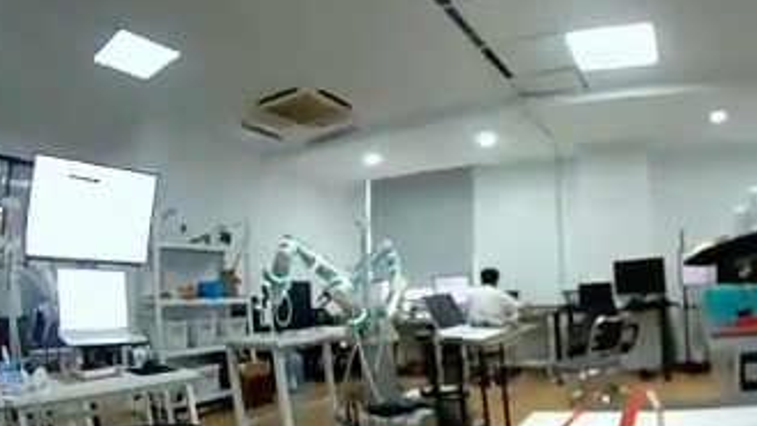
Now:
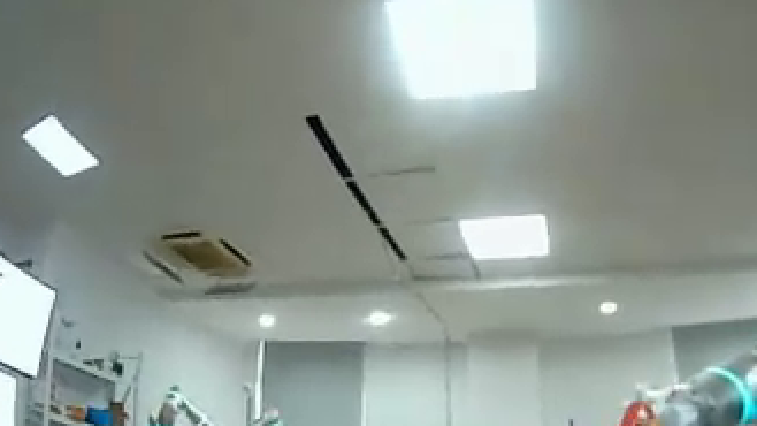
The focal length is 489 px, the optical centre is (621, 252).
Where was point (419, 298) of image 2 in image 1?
[527, 115]
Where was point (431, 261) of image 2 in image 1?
[538, 76]
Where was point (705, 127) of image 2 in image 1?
out of view
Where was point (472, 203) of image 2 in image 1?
[577, 16]
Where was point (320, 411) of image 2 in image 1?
[433, 236]
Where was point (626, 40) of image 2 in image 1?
out of view
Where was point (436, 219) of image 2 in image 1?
[541, 34]
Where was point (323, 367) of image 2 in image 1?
[433, 193]
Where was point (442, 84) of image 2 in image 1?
out of view
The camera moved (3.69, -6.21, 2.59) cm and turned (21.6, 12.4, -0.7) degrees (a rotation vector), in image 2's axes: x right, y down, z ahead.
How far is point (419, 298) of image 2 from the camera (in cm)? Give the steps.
Match in image 1: (527, 115)
Lens distortion: too large to triangulate
Depth by eye ≈ 411.6 cm
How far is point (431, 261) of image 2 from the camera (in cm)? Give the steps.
Match in image 1: (538, 76)
Lens distortion: too large to triangulate
Depth by eye ≈ 368.4 cm
